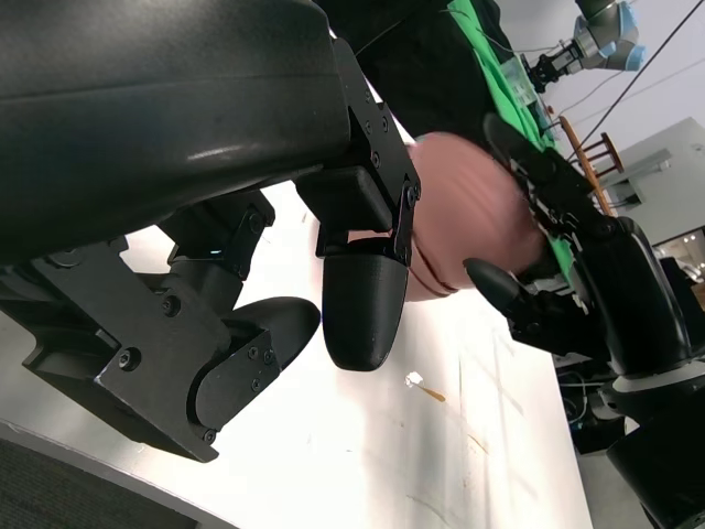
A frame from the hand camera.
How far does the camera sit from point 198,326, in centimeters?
9.7 centimeters
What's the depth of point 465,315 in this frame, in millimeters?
531 millimeters
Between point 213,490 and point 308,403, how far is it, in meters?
0.078 meters
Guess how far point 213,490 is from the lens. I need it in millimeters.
187 millimeters
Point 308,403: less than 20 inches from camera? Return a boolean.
true
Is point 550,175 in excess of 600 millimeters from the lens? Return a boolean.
false
